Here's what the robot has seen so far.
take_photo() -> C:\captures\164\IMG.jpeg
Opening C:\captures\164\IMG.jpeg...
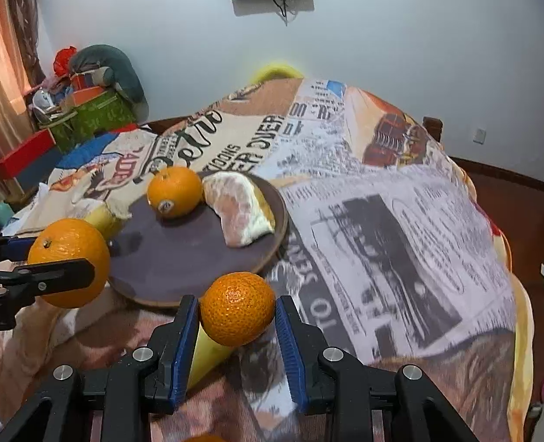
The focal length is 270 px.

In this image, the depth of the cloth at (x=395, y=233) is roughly 0.257 m.
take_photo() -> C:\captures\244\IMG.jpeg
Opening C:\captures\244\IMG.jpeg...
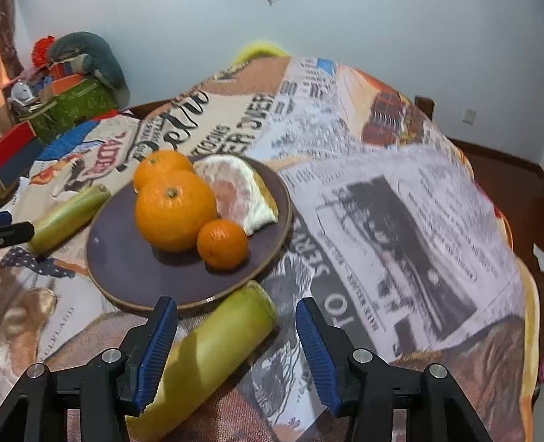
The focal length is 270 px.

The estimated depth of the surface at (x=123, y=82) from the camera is 1.353 m.
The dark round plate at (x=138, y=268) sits 0.203 m from the camera.
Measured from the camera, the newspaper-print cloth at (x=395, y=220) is 0.235 m away.
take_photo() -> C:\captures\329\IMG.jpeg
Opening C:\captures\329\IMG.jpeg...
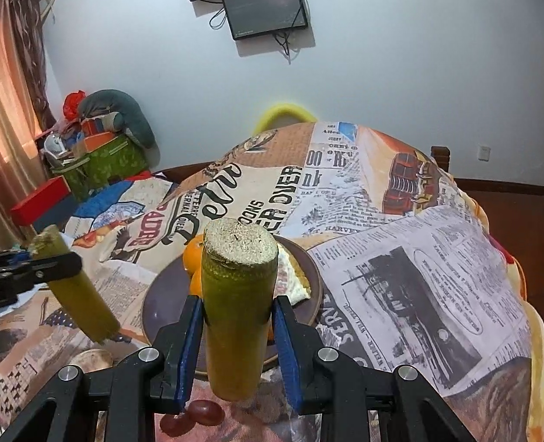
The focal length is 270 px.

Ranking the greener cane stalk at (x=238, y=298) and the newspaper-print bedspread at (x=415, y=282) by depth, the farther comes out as the newspaper-print bedspread.
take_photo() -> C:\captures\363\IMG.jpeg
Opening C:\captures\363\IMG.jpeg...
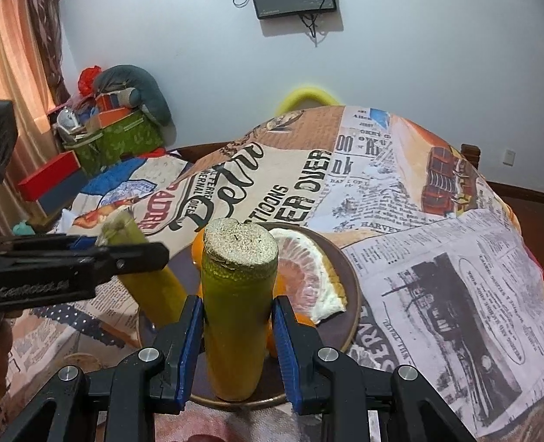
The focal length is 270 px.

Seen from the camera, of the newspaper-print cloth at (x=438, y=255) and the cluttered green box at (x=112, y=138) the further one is the cluttered green box.
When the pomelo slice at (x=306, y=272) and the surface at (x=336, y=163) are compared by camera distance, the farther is the surface at (x=336, y=163).
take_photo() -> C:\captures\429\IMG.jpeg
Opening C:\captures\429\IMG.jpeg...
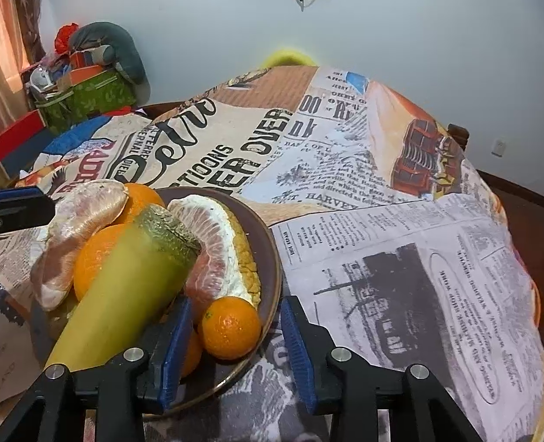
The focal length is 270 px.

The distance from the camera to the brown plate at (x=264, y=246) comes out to 0.177 m.
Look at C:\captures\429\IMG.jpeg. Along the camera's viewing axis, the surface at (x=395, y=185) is 0.272 m out.
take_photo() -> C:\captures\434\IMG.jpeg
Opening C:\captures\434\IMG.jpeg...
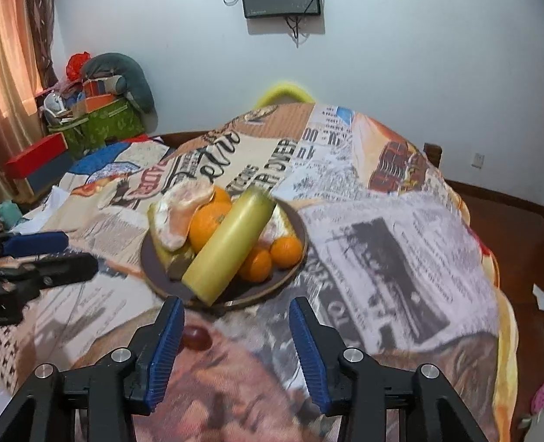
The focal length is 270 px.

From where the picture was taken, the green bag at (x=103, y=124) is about 1.304 m away.
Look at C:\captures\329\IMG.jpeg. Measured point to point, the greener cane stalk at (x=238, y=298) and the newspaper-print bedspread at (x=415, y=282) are 0.239 m apart.
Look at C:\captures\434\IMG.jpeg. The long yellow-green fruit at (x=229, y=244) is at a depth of 0.224 m.
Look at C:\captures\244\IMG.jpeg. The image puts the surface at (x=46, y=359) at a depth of 0.131 m.
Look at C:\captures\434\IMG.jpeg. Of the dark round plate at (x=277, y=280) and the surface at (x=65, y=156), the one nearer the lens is the dark round plate at (x=277, y=280).
